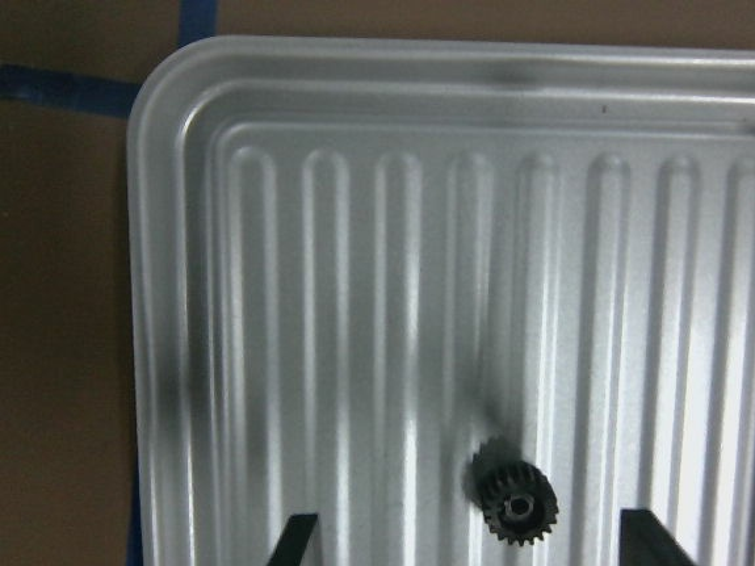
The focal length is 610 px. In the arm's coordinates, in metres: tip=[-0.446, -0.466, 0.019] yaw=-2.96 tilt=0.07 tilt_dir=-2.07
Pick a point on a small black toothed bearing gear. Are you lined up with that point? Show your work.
Small black toothed bearing gear: pixel (517, 499)
Where the gripper would land: (458, 500)
Gap right in the picture ~ 0.017 m
Gap up in the picture ~ 0.003 m
Picture right, in the arm's axes = (cos(yaw), sin(yaw)) = (cos(-2.96), sin(-2.96)) = (-0.984, -0.181)
Picture up, in the arm's axes = (-sin(yaw), cos(yaw)) = (0.181, -0.984)
Move = gap right * picture right + gap up * picture up = 0.017 * (-0.984, -0.181) + 0.003 * (0.181, -0.984) = (-0.016, -0.006) m
New position = tip + move = (-0.446, -0.466) + (-0.016, -0.006) = (-0.462, -0.472) m
Length of the move = sqrt((-0.016)**2 + (-0.006)**2) = 0.017 m
Lined up (within 0.02 m)? 0.017 < 0.02, so yes
